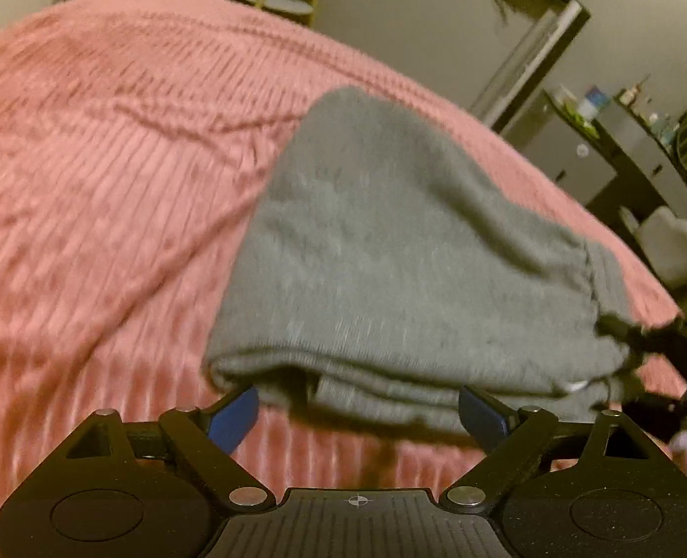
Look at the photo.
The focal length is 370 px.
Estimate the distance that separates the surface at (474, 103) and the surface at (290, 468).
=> 196.5 cm
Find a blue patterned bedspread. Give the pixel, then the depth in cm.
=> not visible
